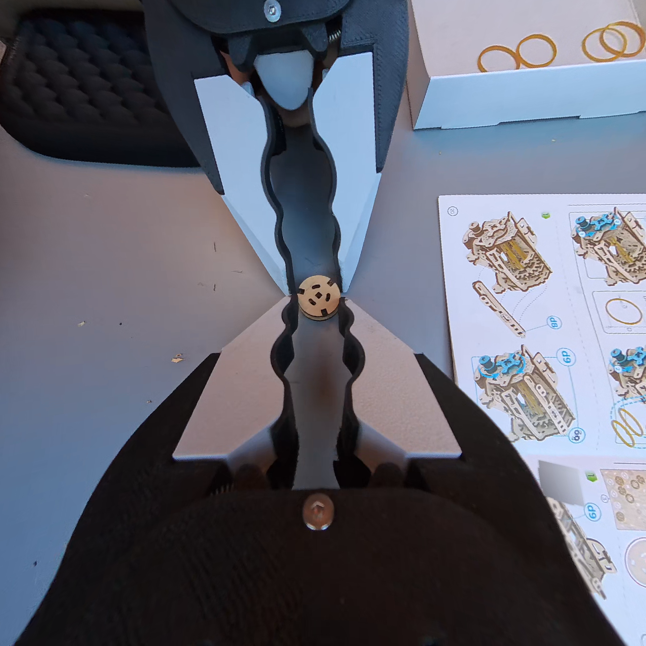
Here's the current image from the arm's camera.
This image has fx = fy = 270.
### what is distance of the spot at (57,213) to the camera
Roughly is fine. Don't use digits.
Eighteen centimetres

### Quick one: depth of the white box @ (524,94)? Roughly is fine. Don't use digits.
Sixteen centimetres

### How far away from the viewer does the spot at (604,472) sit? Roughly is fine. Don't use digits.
Fourteen centimetres

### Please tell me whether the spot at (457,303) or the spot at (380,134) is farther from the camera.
The spot at (457,303)

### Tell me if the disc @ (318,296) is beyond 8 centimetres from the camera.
Yes

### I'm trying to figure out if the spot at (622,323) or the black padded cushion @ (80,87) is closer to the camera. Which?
The spot at (622,323)

